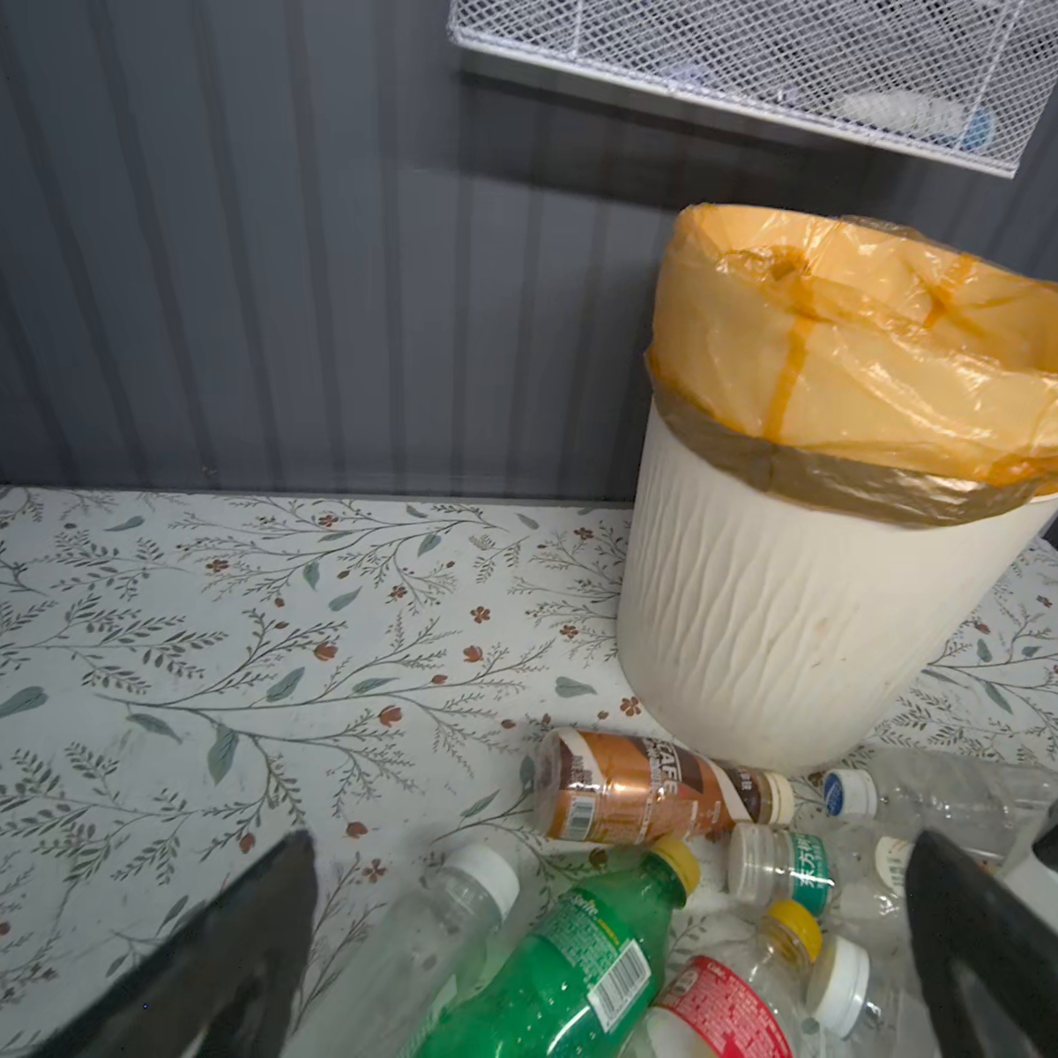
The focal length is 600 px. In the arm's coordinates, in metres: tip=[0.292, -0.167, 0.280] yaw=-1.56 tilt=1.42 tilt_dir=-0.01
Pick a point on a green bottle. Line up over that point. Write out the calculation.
Green bottle: pixel (567, 970)
Going straight down, the gripper lands: below the image
Offset right in the image ≈ 0.021 m
Offset up in the image ≈ 0.061 m
Image right, in the arm's axes = (cos(yaw), sin(yaw)) = (cos(-1.56), sin(-1.56)) = (0.011, -1.000)
Image up, in the arm's axes = (-sin(yaw), cos(yaw)) = (1.000, 0.011)
Move = offset right × image right + offset up × image up = 0.021 × (0.011, -1.000) + 0.061 × (1.000, 0.011) = (0.061, -0.020) m
Goal = tip + move = (0.292, -0.167) + (0.061, -0.020) = (0.353, -0.187) m
Distance to move = √(0.061² + (-0.020)²) = 0.064 m
Lined up to begin with (within 0.02 m)? 0.064 ≥ 0.02, so no
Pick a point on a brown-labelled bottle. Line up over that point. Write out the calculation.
Brown-labelled bottle: pixel (641, 791)
Going straight down, the gripper lands: below the image
Offset right in the image ≈ 0.060 m
Offset up in the image ≈ 0.147 m
Image right, in the arm's axes = (cos(yaw), sin(yaw)) = (cos(-1.56), sin(-1.56)) = (0.011, -1.000)
Image up, in the arm's axes = (-sin(yaw), cos(yaw)) = (1.000, 0.011)
Move = offset right × image right + offset up × image up = 0.060 × (0.011, -1.000) + 0.147 × (1.000, 0.011) = (0.148, -0.058) m
Goal = tip + move = (0.292, -0.167) + (0.148, -0.058) = (0.440, -0.225) m
Distance to move = √(0.148² + (-0.058)²) = 0.159 m
Lined up to begin with (within 0.02 m)? 0.159 ≥ 0.02, so no
